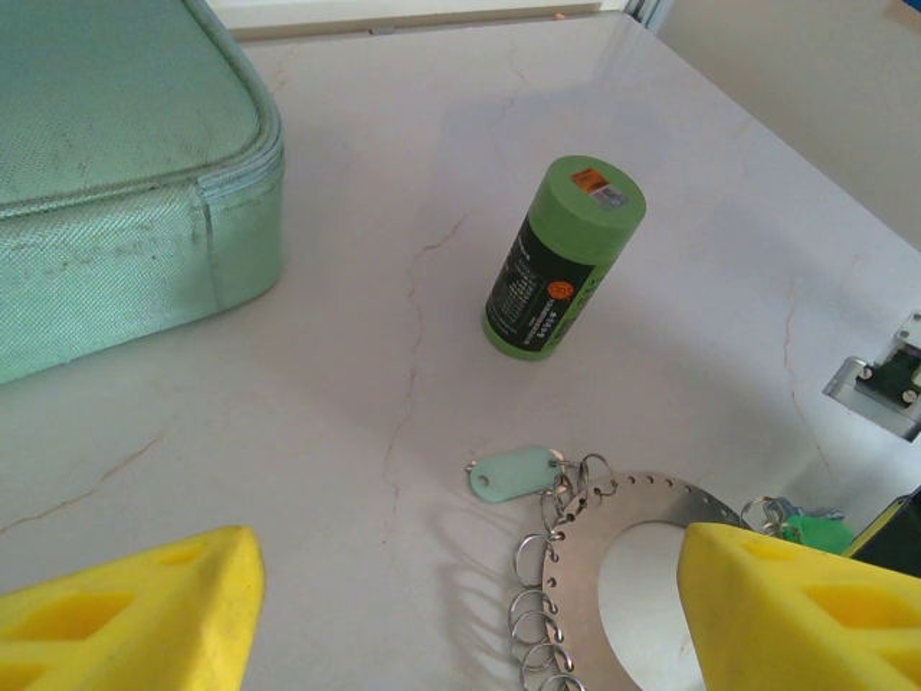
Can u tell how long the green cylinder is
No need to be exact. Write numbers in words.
Eleven centimetres
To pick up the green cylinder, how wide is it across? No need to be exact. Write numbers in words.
Five centimetres
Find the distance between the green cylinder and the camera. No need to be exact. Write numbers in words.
Twenty-five centimetres
